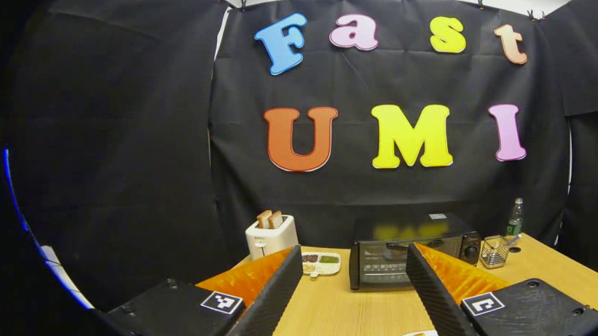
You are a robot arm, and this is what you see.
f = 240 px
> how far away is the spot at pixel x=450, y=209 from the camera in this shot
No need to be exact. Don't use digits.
Seventy-seven centimetres.
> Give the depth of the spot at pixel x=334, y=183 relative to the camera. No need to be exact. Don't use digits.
Ninety centimetres.
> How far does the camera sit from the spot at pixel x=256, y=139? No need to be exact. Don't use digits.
Ninety-seven centimetres.
